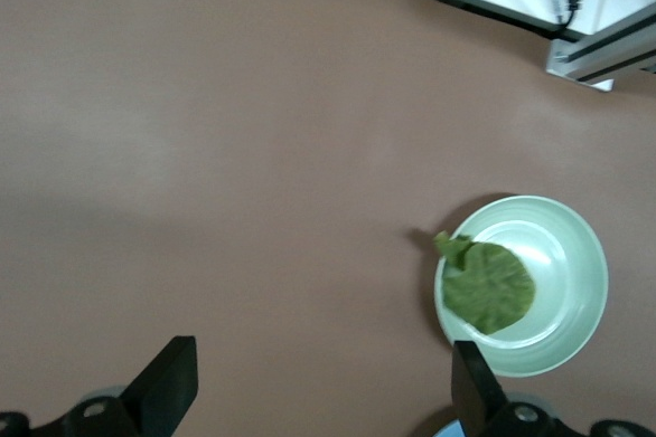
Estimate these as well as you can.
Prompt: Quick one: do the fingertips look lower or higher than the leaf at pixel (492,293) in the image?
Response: lower

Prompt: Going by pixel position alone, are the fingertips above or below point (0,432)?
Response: above

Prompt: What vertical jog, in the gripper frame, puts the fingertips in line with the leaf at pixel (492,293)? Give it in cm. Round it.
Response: down by 7 cm

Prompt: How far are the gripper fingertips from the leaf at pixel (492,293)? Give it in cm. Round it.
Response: approximately 35 cm

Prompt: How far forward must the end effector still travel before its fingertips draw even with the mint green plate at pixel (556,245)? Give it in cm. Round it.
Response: approximately 33 cm

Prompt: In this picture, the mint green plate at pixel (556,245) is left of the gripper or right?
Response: right

